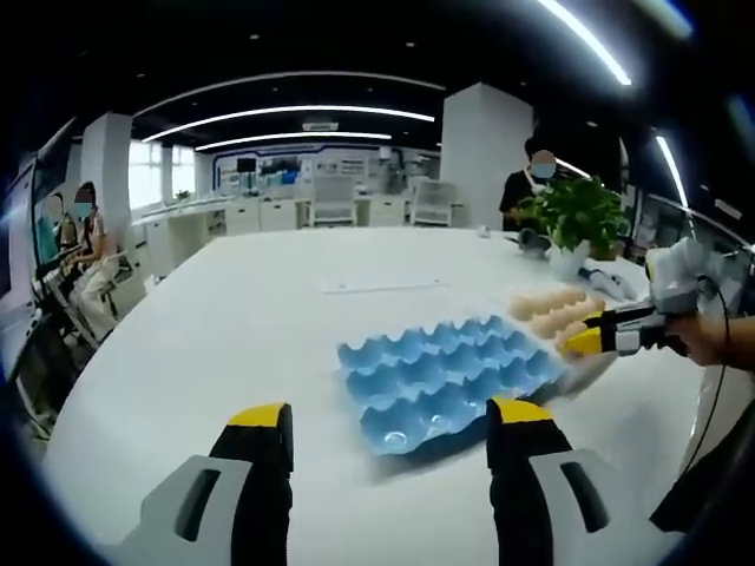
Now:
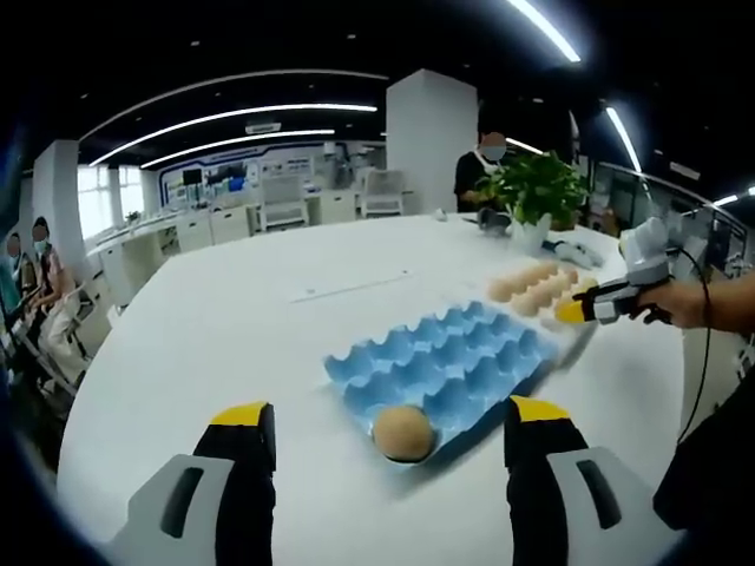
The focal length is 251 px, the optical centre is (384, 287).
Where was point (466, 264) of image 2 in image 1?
[498, 281]
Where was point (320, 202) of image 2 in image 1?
[370, 205]
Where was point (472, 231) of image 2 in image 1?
[511, 251]
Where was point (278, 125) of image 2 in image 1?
[336, 125]
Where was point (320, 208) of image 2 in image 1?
[369, 210]
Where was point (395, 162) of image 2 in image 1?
[447, 173]
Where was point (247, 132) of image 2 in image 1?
[303, 128]
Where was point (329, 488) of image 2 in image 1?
[312, 460]
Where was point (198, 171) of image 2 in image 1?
[253, 160]
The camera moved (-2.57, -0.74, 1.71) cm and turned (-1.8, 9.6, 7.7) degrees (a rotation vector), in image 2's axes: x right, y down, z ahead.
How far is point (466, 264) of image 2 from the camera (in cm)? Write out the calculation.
Same point in image 1: (498, 281)
Lens distortion: too large to triangulate
Depth ≈ 58.3 cm
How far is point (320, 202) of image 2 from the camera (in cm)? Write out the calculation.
Same point in image 1: (370, 205)
Lens distortion: small
Without the rotation = (370, 205) rotated by (1.8, -9.6, -7.7) degrees = (315, 199)
Disparity in x = 315 - 320 = -5 px, too small to triangulate
Depth ≈ 247.9 cm
